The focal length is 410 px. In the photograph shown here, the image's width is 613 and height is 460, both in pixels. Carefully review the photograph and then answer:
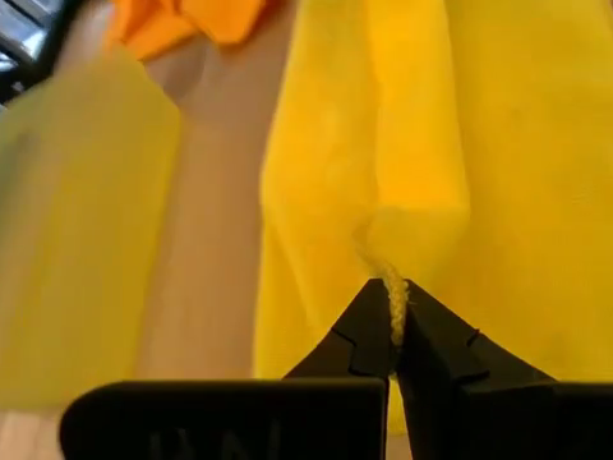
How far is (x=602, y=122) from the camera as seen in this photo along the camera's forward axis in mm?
172

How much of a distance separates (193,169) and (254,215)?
8.9 cm

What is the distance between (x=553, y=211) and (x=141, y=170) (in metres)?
0.28

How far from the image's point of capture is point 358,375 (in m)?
0.06

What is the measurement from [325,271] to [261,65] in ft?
0.69

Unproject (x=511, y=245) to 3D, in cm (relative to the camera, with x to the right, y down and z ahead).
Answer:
(9.0, 0.7, 17.3)

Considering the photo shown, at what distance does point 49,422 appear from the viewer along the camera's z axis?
11.73 inches

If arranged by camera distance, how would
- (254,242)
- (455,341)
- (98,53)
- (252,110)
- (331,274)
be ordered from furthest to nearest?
(98,53) → (252,110) → (254,242) → (331,274) → (455,341)

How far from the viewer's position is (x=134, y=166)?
0.33 metres

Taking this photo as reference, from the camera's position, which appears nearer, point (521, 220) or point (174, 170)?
point (521, 220)

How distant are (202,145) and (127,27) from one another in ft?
0.84

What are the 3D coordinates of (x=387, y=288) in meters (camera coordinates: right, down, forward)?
(0.020, 0.014, 0.099)

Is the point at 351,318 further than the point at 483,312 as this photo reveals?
No

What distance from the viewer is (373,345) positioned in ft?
0.23

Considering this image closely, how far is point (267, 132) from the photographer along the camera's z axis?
29.9 centimetres

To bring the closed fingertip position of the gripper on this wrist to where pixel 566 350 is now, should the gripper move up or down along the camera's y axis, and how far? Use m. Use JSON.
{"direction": "down", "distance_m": 0.026}

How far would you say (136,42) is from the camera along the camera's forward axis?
19.02 inches

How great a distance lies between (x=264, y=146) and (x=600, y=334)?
22.7cm

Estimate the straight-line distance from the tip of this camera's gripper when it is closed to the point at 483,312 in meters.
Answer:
0.08

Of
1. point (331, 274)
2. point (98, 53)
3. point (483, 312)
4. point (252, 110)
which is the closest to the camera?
point (483, 312)

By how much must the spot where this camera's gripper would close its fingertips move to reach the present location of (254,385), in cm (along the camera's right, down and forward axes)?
(-2.7, -0.7, -7.1)

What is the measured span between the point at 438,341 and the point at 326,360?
20 millimetres

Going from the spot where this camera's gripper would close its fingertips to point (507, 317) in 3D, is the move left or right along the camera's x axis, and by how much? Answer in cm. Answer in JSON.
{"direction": "right", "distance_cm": 6.1}

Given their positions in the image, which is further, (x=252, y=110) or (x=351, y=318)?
(x=252, y=110)

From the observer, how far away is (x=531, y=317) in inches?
6.20

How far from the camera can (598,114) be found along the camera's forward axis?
0.17 meters

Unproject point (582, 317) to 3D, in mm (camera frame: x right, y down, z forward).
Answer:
(106, 34, 148)
